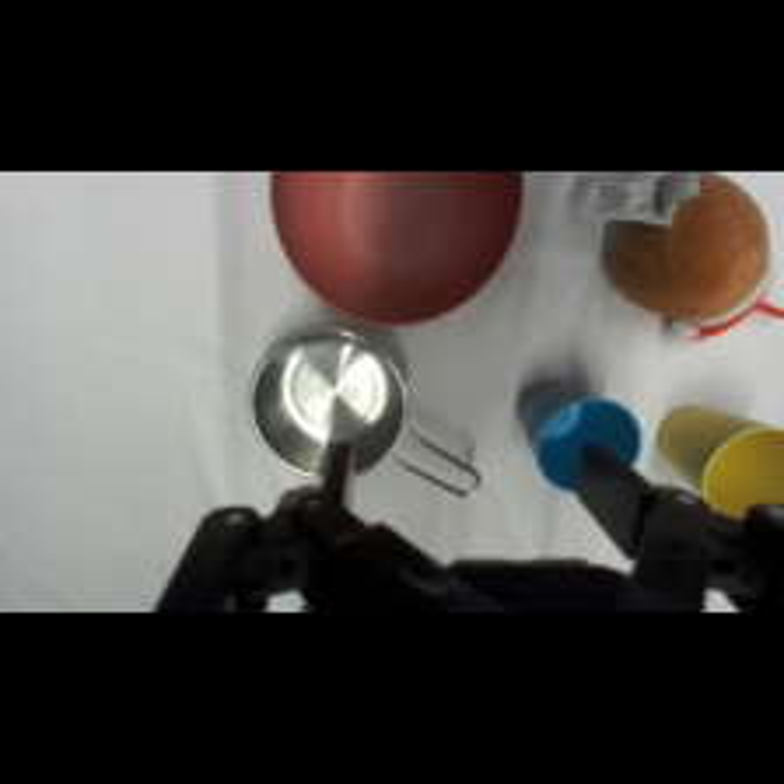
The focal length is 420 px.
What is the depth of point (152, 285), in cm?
37.7
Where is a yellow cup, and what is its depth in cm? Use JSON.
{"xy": [736, 463], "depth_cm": 38.0}
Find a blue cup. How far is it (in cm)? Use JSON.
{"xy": [551, 418], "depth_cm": 32.7}
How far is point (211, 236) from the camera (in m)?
0.364
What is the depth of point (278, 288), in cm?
37.6
